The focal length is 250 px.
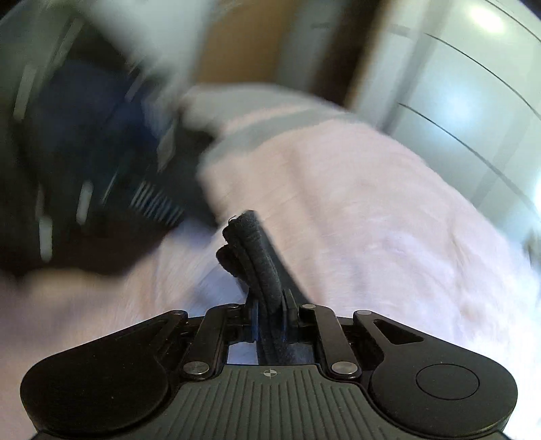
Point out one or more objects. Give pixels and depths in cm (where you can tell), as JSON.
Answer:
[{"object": "pink bedspread", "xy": [372, 210]}, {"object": "folded dark navy fabric garment", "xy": [252, 257], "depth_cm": 10.1}]

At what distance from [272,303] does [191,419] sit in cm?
6.7

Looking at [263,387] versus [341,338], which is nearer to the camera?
[263,387]

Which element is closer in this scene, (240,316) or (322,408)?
(322,408)

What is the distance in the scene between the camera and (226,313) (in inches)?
3.57

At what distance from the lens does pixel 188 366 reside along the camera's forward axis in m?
0.06

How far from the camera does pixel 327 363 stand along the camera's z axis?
5.7cm

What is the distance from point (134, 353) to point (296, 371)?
0.144 feet

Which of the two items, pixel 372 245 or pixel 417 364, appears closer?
pixel 417 364

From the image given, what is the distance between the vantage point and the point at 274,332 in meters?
0.10

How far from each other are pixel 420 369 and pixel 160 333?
0.08 metres

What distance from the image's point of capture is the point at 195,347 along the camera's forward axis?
65mm

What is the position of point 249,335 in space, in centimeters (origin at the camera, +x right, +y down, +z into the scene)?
(-0.6, 4.4, 9.6)

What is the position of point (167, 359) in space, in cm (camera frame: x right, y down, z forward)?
(-2.8, 3.8, 6.2)

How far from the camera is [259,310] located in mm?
104

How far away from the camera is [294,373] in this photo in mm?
54

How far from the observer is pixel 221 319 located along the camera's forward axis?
8.3cm

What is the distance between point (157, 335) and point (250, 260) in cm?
4.8
